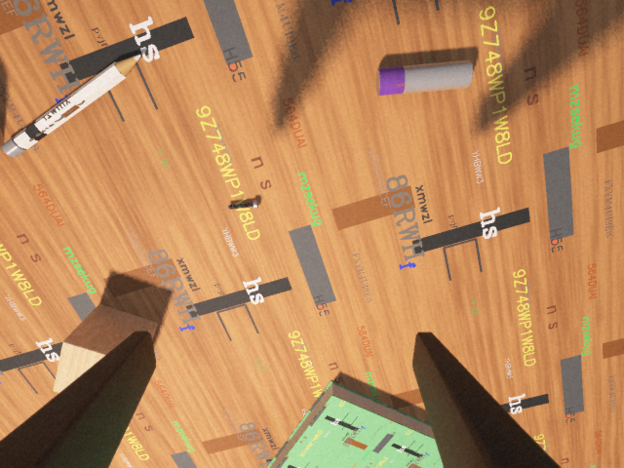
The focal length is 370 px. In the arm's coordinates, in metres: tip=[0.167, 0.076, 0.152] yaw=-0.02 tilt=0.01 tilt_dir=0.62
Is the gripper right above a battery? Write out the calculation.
Battery: pixel (423, 77)
Where the gripper would land: (294, 242)
Offset right in the image ≈ 0.071 m
Offset up in the image ≈ 0.103 m
Image right, in the arm's axes = (cos(yaw), sin(yaw)) = (cos(-0.02), sin(-0.02)) = (1.000, -0.020)
Image up, in the arm's axes = (-sin(yaw), cos(yaw)) = (0.020, 1.000)
Move = offset right × image right + offset up × image up = 0.071 × (1.000, -0.020) + 0.103 × (0.020, 1.000) = (0.073, 0.102) m
New position = tip + move = (0.167, 0.076) + (0.073, 0.102) = (0.240, 0.178) m
Length of the move = √(0.073² + 0.102²) = 0.125 m
Lined up (within 0.02 m)? 0.125 ≥ 0.02, so no
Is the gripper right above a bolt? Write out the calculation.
Bolt: pixel (245, 205)
Where the gripper would land: (294, 242)
Offset right in the image ≈ -0.032 m
Offset up in the image ≈ 0.027 m
Image right, in the arm's axes = (cos(yaw), sin(yaw)) = (cos(-0.02), sin(-0.02)) = (1.000, -0.020)
Image up, in the arm's axes = (-sin(yaw), cos(yaw)) = (0.020, 1.000)
Move = offset right × image right + offset up × image up = -0.032 × (1.000, -0.020) + 0.027 × (0.020, 1.000) = (-0.031, 0.028) m
New position = tip + move = (0.167, 0.076) + (-0.031, 0.028) = (0.136, 0.104) m
Length of the move = √((-0.031)² + 0.028²) = 0.042 m
Lined up (within 0.02 m)? 0.042 ≥ 0.02, so no
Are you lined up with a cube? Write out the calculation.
Cube: pixel (96, 341)
Where the gripper would land: (294, 242)
Offset right in the image ≈ -0.126 m
Offset up in the image ≈ -0.055 m
Image right, in the arm's axes = (cos(yaw), sin(yaw)) = (cos(-0.02), sin(-0.02)) = (1.000, -0.020)
Image up, in the arm's axes = (-sin(yaw), cos(yaw)) = (0.020, 1.000)
Move = offset right × image right + offset up × image up = -0.126 × (1.000, -0.020) + (-0.055) × (0.020, 1.000) = (-0.127, -0.052) m
New position = tip + move = (0.167, 0.076) + (-0.127, -0.052) = (0.040, 0.024) m
Length of the move = √((-0.127)² + (-0.052)²) = 0.137 m
Lined up (within 0.02 m)? 0.137 ≥ 0.02, so no
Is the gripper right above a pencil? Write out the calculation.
Pencil: pixel (69, 106)
Where the gripper would land: (294, 242)
Offset right in the image ≈ -0.126 m
Offset up in the image ≈ 0.087 m
Image right, in the arm's axes = (cos(yaw), sin(yaw)) = (cos(-0.02), sin(-0.02)) = (1.000, -0.020)
Image up, in the arm's axes = (-sin(yaw), cos(yaw)) = (0.020, 1.000)
Move = offset right × image right + offset up × image up = -0.126 × (1.000, -0.020) + 0.087 × (0.020, 1.000) = (-0.124, 0.090) m
New position = tip + move = (0.167, 0.076) + (-0.124, 0.090) = (0.043, 0.166) m
Length of the move = √((-0.124)² + 0.090²) = 0.153 m
Lined up (within 0.02 m)? 0.153 ≥ 0.02, so no
